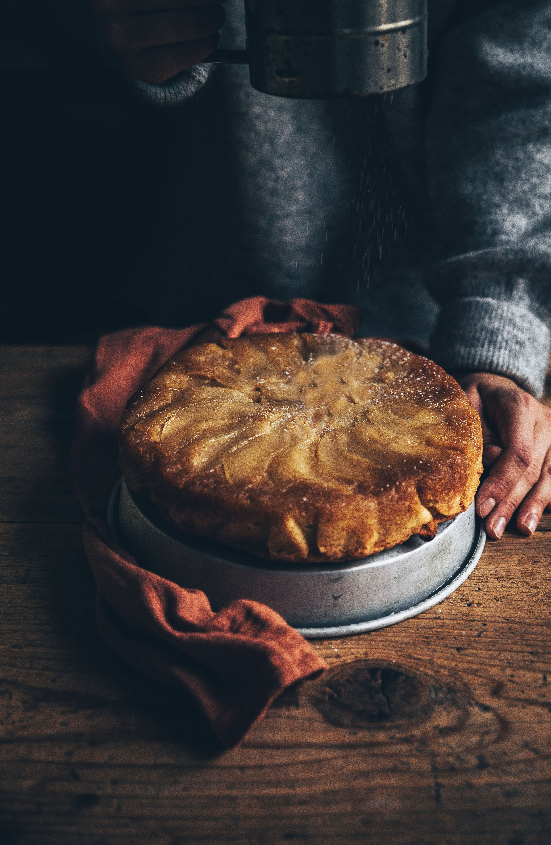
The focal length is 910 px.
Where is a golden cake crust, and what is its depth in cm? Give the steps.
Position in the image: (302, 444)
Endpoints: (122, 437), (479, 452)
Size in pixels = √((479 - 122)² + (452 - 437)²) = 357 px
Actual size ≈ 24.0 cm
Depth = focal length × actual size / size in pixels = 910 × 24.0 / 357 = 61.2 cm
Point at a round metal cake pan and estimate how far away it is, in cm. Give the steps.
Position in the image: (301, 584)
Endpoints: (118, 543), (456, 586)
Size in pixels = √((456 - 118)² + (586 - 543)²) = 341 px
Actual size ≈ 21.6 cm
Depth = focal length × actual size / size in pixels = 910 × 21.6 / 341 = 57.6 cm
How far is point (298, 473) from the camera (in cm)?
58.3
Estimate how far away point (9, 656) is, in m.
0.57
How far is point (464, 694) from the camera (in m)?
0.54
